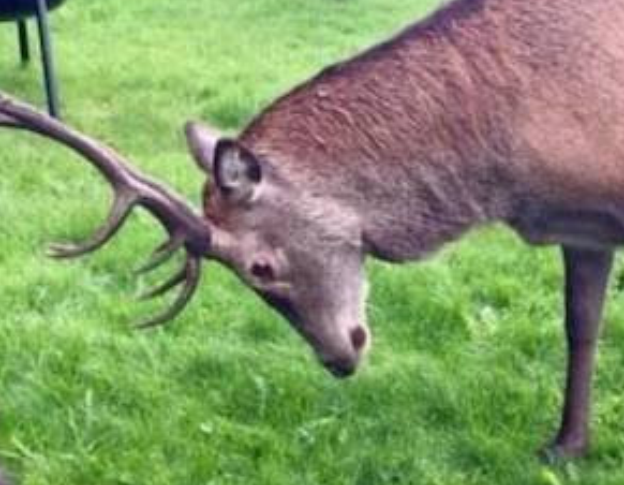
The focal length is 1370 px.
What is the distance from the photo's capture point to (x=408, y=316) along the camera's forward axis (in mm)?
4451

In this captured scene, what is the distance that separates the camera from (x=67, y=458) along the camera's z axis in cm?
353

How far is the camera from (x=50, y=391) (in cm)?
390

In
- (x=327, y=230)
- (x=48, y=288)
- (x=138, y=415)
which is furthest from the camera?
(x=48, y=288)

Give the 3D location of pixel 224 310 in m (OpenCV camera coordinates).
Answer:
(-0.28, 0.22, 4.43)

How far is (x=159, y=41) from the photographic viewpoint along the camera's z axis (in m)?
8.07

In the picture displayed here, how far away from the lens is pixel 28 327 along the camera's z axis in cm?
426

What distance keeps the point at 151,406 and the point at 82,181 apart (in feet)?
6.69

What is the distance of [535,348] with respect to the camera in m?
4.28

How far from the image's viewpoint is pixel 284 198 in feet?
10.1

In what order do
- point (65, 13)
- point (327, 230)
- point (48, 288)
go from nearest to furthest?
point (327, 230) < point (48, 288) < point (65, 13)

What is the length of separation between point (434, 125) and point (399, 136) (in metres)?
0.08

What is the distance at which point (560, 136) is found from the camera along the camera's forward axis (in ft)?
10.1

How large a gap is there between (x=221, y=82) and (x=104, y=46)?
113cm

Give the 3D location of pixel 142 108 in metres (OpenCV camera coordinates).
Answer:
(-0.84, -0.66, 6.77)

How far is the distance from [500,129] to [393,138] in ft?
0.82

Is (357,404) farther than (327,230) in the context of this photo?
Yes

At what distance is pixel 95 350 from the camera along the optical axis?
4142mm

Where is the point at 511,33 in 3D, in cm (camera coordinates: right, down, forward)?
(48, -50, 322)

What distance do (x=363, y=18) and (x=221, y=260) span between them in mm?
6053

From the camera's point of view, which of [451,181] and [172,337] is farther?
[172,337]

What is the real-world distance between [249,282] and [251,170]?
0.86 feet

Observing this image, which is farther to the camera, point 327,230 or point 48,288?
point 48,288
